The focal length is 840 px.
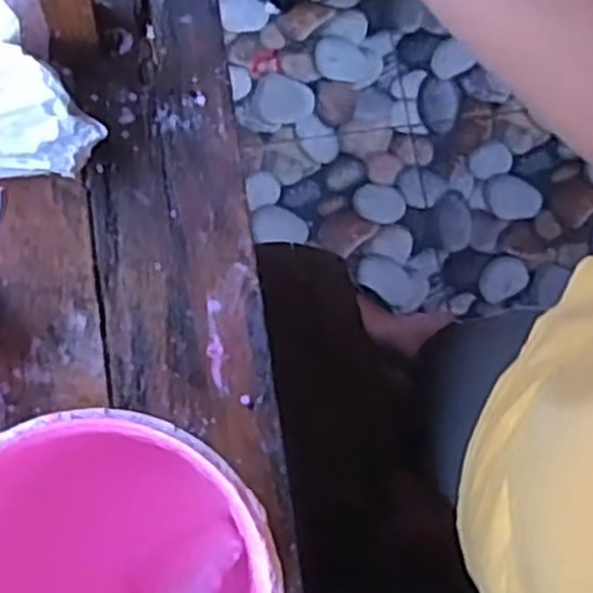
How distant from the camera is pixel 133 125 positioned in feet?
2.085

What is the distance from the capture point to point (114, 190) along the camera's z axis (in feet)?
2.042

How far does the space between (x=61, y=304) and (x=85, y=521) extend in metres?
0.157

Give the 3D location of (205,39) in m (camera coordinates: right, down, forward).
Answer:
(-0.074, -0.203, 0.665)

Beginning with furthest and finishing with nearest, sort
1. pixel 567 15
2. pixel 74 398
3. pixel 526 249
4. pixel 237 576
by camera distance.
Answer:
pixel 526 249
pixel 74 398
pixel 237 576
pixel 567 15

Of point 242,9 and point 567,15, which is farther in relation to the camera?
point 242,9

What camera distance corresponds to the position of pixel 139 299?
1.996ft

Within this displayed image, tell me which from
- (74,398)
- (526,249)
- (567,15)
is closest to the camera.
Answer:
(567,15)

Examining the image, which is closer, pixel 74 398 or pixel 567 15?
pixel 567 15

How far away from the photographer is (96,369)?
1.931 feet

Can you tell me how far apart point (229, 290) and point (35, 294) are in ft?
0.469

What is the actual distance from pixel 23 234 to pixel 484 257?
3.218ft

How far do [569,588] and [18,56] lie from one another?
467 mm

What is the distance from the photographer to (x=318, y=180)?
1.427m

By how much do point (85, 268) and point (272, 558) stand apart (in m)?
0.290

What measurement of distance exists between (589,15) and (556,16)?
0.045 ft

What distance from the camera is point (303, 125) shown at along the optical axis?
1446 mm

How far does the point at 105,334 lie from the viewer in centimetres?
59.8

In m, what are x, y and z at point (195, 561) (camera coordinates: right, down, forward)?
(-0.067, 0.174, 0.541)

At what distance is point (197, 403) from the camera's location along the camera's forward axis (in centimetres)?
59.5

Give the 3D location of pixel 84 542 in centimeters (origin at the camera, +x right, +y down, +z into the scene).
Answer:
(-14.3, 16.5, 54.4)

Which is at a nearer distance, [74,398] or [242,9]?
[74,398]

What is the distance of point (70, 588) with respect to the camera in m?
0.534
